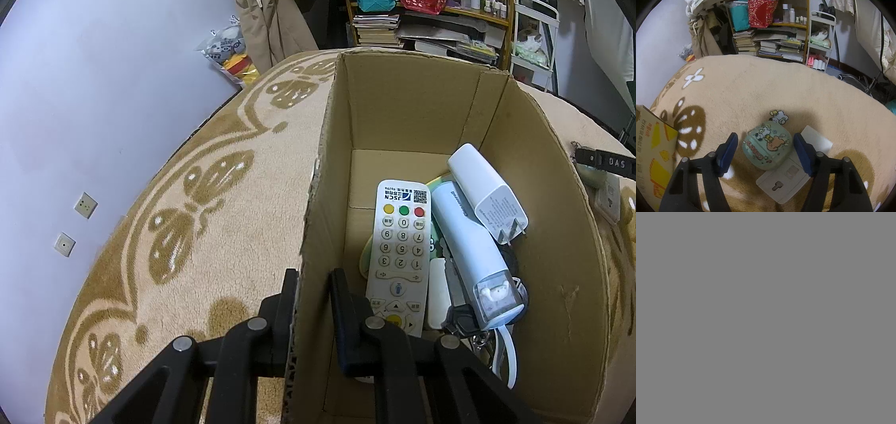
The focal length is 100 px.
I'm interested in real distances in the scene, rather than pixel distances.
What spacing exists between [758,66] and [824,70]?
0.76m

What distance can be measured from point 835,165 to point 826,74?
22.1 centimetres

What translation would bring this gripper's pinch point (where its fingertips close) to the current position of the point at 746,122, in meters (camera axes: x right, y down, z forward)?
(-0.031, -0.014, 0.025)

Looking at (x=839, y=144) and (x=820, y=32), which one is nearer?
(x=839, y=144)

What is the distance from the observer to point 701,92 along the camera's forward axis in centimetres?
20.1

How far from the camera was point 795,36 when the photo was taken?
0.68m

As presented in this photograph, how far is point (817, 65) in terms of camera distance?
739mm

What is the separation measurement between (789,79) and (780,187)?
0.19 m

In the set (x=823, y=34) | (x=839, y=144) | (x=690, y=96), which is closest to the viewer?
(x=839, y=144)

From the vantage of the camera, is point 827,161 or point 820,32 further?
point 820,32

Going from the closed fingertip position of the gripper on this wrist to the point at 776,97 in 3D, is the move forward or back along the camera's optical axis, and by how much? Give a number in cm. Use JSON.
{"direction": "forward", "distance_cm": 4.6}

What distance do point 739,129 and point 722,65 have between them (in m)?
0.21

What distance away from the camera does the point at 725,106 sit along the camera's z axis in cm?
17.4

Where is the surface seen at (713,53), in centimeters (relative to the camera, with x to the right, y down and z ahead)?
(-54.5, -57.2, 84.3)

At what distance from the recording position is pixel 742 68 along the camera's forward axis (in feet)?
0.78

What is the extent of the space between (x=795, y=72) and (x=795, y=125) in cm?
12.8

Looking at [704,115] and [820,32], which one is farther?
[820,32]

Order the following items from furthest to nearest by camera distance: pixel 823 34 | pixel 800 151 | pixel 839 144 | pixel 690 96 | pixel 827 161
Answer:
pixel 823 34, pixel 690 96, pixel 839 144, pixel 800 151, pixel 827 161

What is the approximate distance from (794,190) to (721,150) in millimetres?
96

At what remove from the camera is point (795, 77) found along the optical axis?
20.1 centimetres

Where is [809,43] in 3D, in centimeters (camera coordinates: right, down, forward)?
(32.9, -48.6, 59.2)

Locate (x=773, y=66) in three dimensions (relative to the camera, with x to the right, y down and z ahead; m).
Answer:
(0.020, -0.102, 0.230)

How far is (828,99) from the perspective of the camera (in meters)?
0.16

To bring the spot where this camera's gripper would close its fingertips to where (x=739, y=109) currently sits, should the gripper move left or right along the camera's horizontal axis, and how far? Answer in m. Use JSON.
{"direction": "left", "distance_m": 0.045}

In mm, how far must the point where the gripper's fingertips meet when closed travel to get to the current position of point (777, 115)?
41

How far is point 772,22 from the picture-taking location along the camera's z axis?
57.0 centimetres

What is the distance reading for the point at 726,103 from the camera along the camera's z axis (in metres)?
0.18
